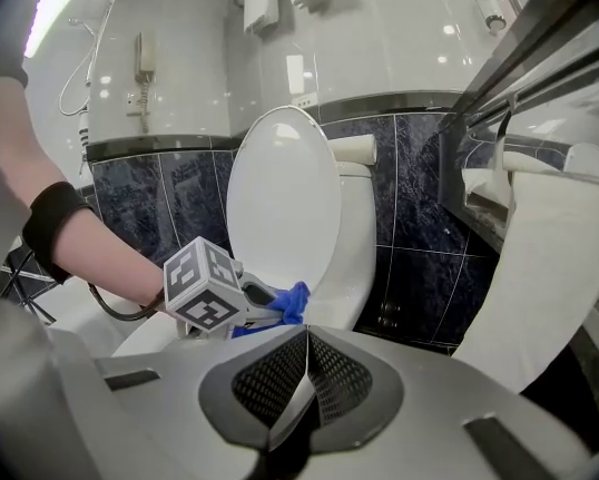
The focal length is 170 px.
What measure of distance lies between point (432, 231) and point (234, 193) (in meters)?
0.595

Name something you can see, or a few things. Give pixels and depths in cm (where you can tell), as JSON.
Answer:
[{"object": "marker cube", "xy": [204, 286], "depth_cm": 14.3}, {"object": "wall phone", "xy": [145, 57]}]

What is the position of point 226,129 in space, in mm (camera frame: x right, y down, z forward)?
(-345, -515, 677)

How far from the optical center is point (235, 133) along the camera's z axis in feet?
2.223

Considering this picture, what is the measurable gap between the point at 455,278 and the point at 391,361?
58.3 cm

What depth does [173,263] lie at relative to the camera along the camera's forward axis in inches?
6.69

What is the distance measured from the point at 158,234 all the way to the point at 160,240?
0.86 inches

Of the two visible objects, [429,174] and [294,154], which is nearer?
[294,154]

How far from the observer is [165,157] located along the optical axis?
487mm

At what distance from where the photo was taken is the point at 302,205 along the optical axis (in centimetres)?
34.6

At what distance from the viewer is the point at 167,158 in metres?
0.494

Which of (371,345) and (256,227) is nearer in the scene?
(371,345)

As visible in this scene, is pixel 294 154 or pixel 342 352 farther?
pixel 294 154

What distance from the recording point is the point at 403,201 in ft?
1.435

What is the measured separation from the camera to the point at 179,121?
0.495 meters

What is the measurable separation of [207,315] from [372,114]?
58.7 cm

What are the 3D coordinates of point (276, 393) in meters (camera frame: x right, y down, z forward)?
(-0.014, 0.088, 0.076)

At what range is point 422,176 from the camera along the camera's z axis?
0.386 meters
